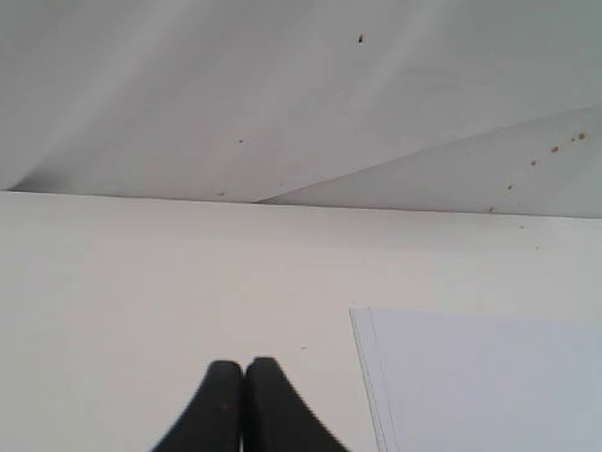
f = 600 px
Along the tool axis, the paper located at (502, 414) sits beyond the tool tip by 24 centimetres.
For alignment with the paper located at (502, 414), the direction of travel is right.
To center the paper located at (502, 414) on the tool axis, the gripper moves 17 centimetres to the right and 16 centimetres down.
